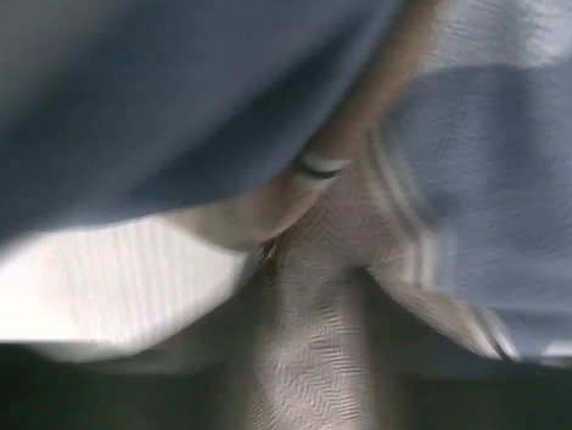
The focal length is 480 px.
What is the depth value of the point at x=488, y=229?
roughly 13 cm
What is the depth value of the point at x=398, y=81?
roughly 12 cm
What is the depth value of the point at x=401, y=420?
roughly 5 cm
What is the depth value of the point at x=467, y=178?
roughly 13 cm
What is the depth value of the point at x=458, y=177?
roughly 13 cm
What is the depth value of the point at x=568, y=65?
roughly 11 cm
